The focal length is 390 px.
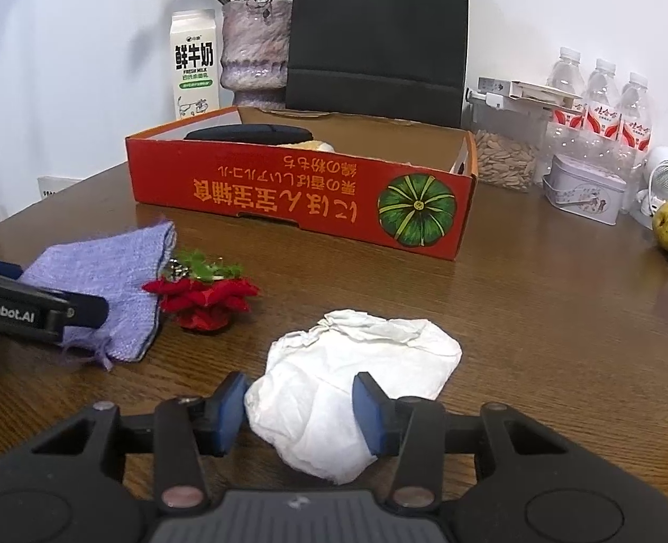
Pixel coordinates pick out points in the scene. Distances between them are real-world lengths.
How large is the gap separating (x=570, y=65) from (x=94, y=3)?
102.1cm

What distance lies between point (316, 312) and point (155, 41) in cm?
78.3

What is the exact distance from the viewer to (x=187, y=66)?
516 millimetres

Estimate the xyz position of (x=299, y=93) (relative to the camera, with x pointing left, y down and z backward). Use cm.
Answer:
(4.7, -26.5, -54.2)

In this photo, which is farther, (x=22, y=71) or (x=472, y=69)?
(x=22, y=71)

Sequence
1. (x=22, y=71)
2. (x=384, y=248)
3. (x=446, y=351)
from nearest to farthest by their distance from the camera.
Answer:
(x=446, y=351), (x=384, y=248), (x=22, y=71)

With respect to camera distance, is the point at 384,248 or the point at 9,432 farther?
the point at 384,248

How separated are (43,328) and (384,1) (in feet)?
1.748

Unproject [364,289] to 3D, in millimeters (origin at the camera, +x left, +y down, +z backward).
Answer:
(-20, 12, -262)

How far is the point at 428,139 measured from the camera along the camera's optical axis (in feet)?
1.545

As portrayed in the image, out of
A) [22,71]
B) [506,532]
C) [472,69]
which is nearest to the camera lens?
[506,532]

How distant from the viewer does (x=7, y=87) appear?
0.882 meters

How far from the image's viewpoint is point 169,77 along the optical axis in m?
0.716

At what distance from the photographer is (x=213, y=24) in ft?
1.638

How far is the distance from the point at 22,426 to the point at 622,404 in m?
0.326

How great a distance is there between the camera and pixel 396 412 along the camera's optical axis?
99 millimetres

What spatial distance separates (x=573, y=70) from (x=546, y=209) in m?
0.240

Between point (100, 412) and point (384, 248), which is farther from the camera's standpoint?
point (384, 248)

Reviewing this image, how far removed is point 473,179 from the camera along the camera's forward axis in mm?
268

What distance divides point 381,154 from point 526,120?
0.206 m

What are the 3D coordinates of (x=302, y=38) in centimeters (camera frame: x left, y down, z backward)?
(3.9, -34.1, -50.2)

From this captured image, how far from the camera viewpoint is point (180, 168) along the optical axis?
1.105 feet

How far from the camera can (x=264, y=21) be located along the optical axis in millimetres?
492
